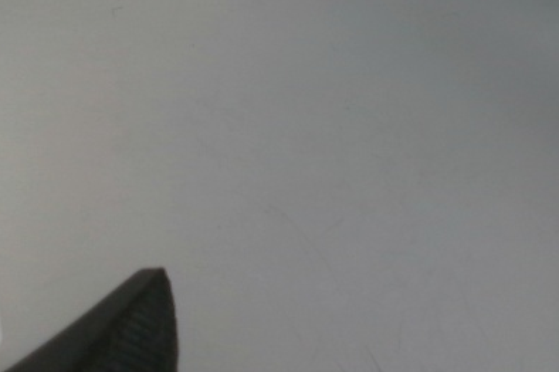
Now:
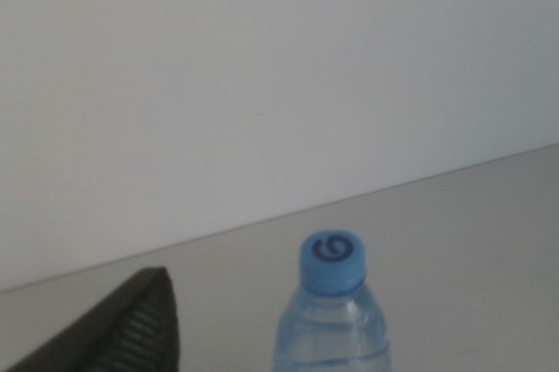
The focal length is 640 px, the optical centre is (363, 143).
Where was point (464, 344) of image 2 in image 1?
[436, 13]
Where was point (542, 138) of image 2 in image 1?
out of view
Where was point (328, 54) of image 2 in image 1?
out of view
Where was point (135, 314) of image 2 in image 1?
on the gripper
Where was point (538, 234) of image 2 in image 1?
out of view
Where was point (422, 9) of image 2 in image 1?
out of view
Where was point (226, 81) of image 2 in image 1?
out of view
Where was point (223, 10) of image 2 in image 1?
out of view
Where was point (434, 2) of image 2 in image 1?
out of view
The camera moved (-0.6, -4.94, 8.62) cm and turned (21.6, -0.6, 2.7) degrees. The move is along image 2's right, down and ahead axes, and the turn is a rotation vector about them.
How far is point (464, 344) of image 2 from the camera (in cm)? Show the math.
Same point in image 1: (436, 13)
Lens distortion: small
Corrected for the turn = (436, 13) rotated by (-21.6, 0.6, -2.7) degrees = (442, 254)
Shift in y = 254 − 344 = -90 px
Pixels from centre = 254 − 143 = 111 px
Depth = (focal length × move down − pixels from centre × move ahead) / shift = (640 × (-4.94) − 111 × 8.62) / (-90) = (-3161.6 − 956.82) / (-90) = -4118.42 / (-90) = 45.8 cm
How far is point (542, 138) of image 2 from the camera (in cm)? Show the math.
Same point in image 1: out of view, so can't triangulate
Depth ≈ 71.4 cm
